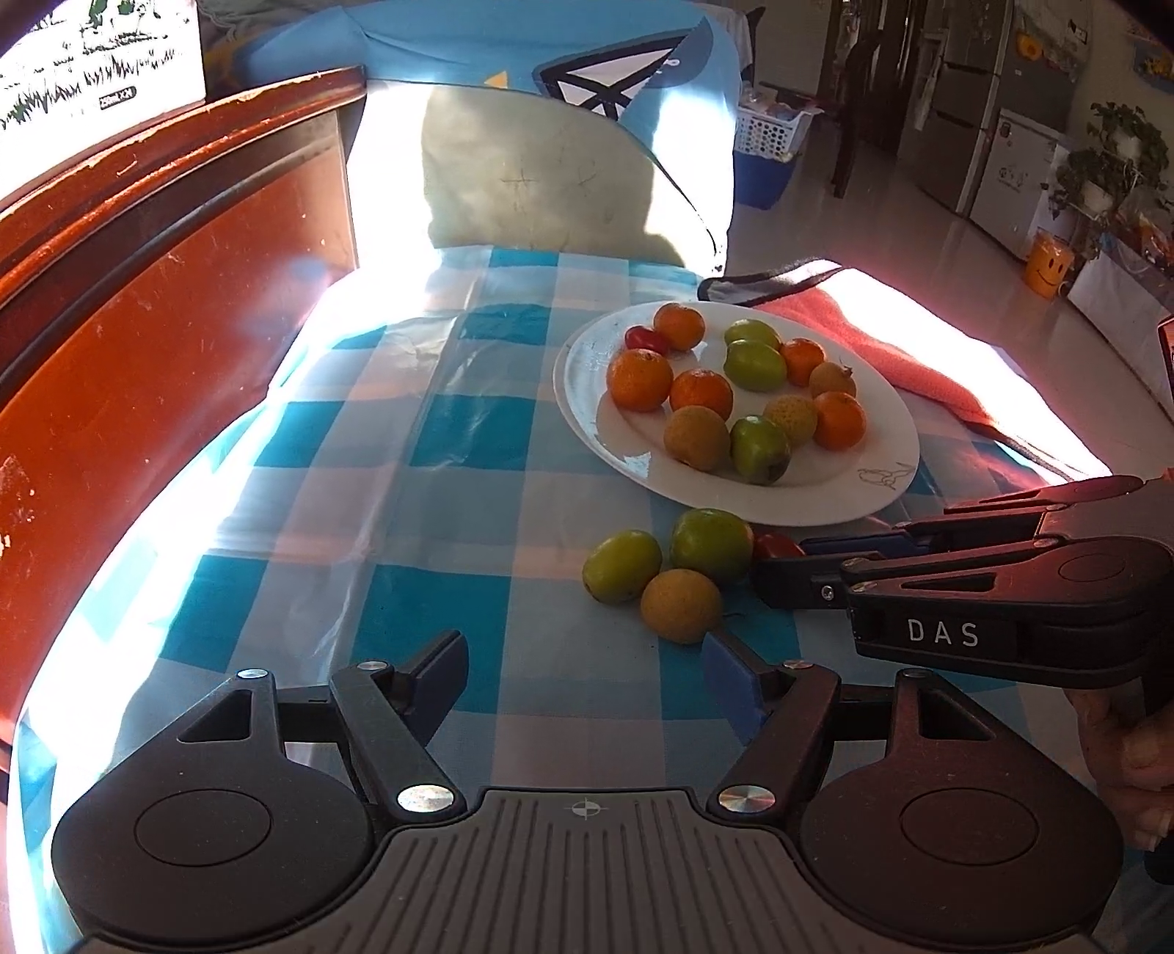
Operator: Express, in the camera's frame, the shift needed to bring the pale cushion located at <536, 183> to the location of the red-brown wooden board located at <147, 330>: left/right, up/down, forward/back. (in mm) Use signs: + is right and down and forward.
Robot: [-165, +174, -194]
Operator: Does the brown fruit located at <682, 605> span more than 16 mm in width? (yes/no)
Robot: yes
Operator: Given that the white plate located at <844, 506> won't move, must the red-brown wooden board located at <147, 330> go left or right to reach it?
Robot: right
